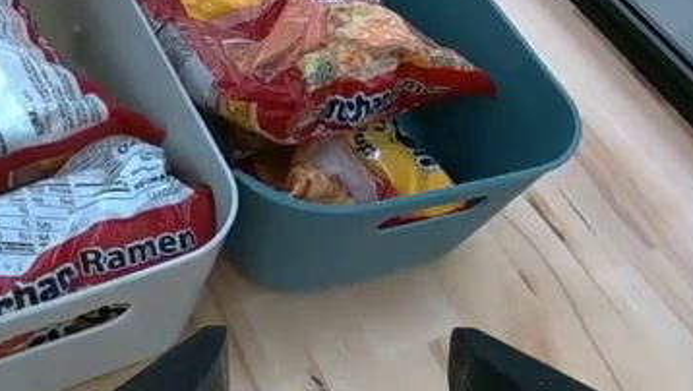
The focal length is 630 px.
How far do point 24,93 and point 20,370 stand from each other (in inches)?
3.58

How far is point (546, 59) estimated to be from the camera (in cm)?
44.0

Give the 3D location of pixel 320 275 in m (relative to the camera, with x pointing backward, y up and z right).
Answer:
(-0.258, -0.033, -0.011)

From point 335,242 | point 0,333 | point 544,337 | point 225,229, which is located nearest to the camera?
point 0,333

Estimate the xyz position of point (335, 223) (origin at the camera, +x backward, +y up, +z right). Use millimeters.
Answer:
(-208, -9, -4)

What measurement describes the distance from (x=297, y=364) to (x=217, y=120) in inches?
4.05

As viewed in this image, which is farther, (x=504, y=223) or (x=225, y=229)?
(x=504, y=223)

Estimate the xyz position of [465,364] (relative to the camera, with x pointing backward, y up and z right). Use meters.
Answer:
(-0.097, -0.026, 0.018)

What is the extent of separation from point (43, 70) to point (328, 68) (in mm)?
102

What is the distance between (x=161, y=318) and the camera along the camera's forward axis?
0.210 m

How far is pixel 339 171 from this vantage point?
25.1cm

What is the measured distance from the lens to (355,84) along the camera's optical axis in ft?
0.783

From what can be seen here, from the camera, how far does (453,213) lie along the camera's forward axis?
244 mm

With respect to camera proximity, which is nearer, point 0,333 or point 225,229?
point 0,333

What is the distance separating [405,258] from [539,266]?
0.084 metres

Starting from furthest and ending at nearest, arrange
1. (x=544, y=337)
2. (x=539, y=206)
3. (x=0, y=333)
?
(x=539, y=206), (x=544, y=337), (x=0, y=333)

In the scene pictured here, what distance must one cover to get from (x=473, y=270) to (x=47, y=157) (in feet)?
0.652

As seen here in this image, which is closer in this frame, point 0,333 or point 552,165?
point 0,333

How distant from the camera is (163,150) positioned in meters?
0.236

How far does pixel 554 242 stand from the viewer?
0.337m

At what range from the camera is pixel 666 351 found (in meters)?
0.313

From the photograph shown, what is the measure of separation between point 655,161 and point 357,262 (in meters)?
0.234

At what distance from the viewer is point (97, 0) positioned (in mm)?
270
